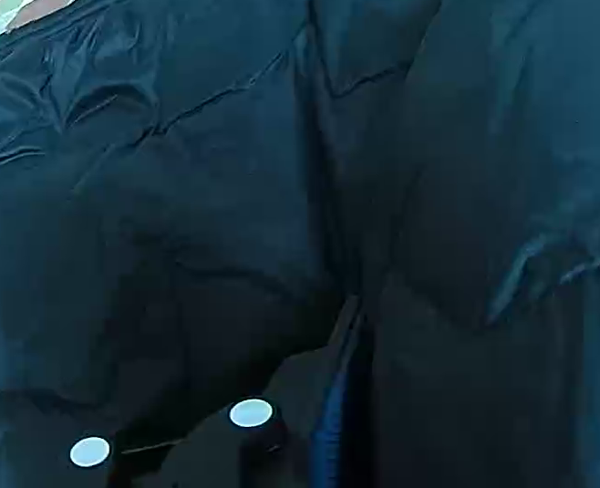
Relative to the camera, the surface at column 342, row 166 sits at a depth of 15 cm.
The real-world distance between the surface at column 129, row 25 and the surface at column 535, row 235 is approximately 21 cm.
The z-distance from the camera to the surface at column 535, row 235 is 9 cm.
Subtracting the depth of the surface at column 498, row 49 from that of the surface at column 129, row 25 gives 12 cm.
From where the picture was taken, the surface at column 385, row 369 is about 10 cm away.
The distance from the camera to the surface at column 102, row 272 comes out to 17 cm.
